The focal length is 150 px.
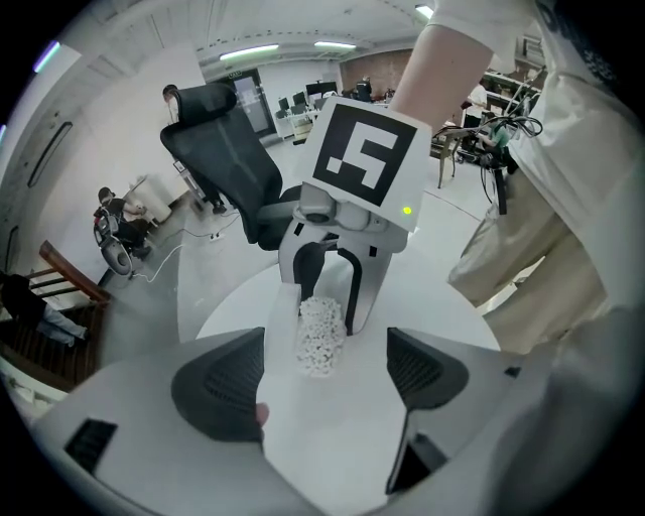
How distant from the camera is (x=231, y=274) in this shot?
124.9cm

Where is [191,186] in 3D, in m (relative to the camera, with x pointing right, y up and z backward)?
(-2.449, 1.292, -2.088)

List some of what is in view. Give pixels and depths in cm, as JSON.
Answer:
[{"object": "small green LED", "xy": [405, 211], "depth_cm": 10.1}]

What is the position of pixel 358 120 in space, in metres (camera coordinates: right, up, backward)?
(0.024, 0.101, -0.088)

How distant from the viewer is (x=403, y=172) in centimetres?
9.4

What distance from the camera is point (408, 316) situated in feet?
0.636

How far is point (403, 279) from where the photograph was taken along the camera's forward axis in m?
0.224

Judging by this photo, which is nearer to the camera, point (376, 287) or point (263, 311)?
point (376, 287)

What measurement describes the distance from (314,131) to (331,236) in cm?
9.4

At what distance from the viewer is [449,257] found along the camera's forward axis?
102.1 centimetres

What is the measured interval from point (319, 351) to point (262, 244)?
0.582 meters

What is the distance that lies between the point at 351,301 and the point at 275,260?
122.4cm

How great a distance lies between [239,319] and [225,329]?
3.2cm

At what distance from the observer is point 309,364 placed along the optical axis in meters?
0.122

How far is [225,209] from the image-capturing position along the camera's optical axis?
6.456ft

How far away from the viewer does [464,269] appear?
1.358 ft

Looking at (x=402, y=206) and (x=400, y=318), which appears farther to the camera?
(x=400, y=318)

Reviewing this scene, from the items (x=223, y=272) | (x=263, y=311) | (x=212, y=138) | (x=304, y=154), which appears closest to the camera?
(x=304, y=154)
